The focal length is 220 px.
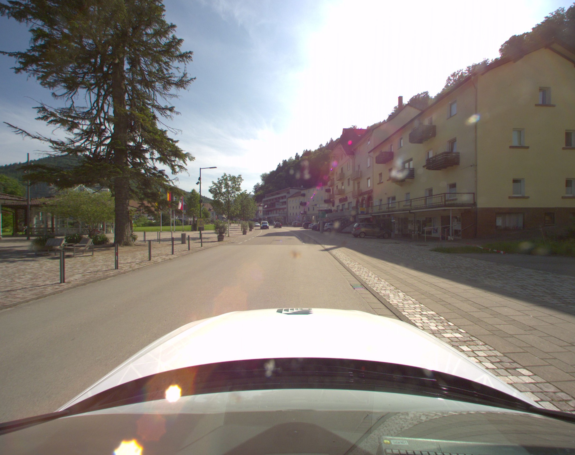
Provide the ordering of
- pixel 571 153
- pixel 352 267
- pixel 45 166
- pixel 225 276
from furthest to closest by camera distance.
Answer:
pixel 571 153
pixel 45 166
pixel 352 267
pixel 225 276

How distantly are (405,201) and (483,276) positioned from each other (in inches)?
834

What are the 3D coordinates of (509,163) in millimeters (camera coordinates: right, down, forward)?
(16663, -4732, 15945)

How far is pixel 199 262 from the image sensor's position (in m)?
8.94

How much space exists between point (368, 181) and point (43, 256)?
1427 inches

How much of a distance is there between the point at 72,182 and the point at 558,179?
108 feet

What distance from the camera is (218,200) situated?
25546 mm

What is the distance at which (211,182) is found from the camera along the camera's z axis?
2459cm

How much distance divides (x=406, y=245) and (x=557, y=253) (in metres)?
6.18

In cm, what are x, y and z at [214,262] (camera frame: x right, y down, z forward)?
(-295, 141, 886)

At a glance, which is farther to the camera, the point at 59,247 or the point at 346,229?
the point at 346,229

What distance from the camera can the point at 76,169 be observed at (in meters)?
12.8

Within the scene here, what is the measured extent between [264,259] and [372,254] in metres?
5.46

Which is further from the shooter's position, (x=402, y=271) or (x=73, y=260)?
(x=73, y=260)

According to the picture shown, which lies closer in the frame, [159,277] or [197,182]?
[159,277]

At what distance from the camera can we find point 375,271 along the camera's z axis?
280 inches

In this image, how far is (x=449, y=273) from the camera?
6337mm

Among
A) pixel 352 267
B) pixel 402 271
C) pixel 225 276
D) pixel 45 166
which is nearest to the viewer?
pixel 225 276

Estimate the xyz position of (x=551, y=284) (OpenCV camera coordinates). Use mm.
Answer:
(5965, 1263, 4803)

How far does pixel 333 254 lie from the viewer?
11.0 metres

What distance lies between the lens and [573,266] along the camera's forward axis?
6.78m

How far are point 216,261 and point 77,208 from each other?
2056cm

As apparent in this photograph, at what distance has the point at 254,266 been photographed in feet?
25.9
